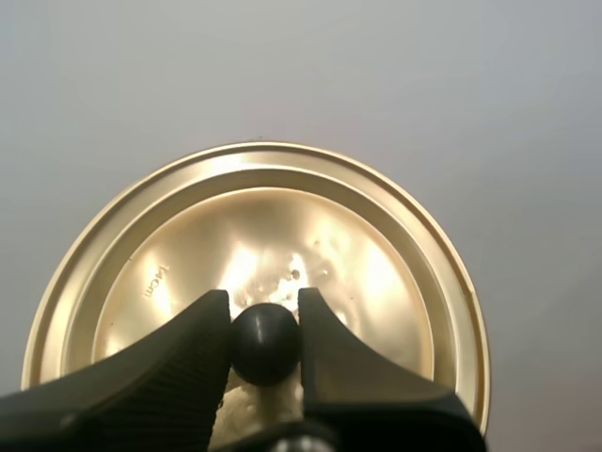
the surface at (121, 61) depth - 25.8 centimeters.
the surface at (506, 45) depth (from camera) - 28.3 centimeters.
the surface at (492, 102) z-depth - 28.8 centimeters.
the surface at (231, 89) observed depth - 27.1 centimeters.
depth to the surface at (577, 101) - 29.3 centimeters.
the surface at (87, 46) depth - 25.3 centimeters.
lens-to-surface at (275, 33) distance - 26.4 centimeters.
